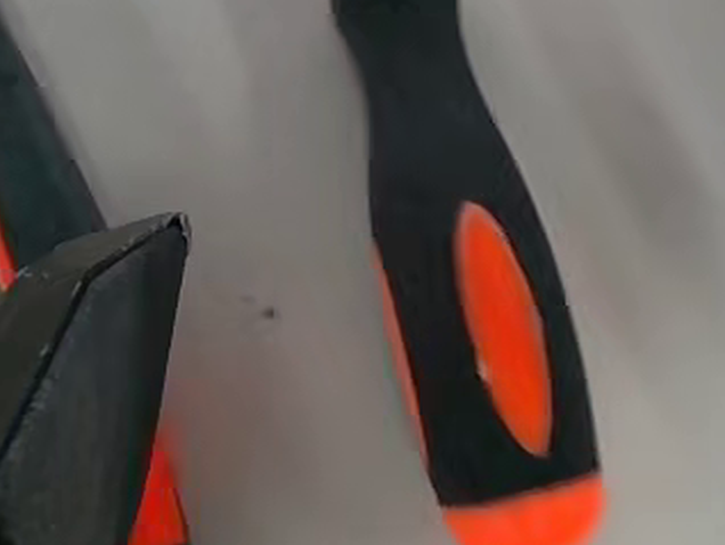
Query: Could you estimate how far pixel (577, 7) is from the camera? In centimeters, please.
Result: 13.6 centimeters
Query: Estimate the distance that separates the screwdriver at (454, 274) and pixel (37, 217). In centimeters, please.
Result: 5.4 centimeters
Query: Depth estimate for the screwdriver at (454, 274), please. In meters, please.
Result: 0.117 meters
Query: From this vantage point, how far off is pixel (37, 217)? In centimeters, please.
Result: 11.8 centimeters
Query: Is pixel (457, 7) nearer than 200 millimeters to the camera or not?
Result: yes
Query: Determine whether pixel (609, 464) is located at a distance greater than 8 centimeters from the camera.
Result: yes
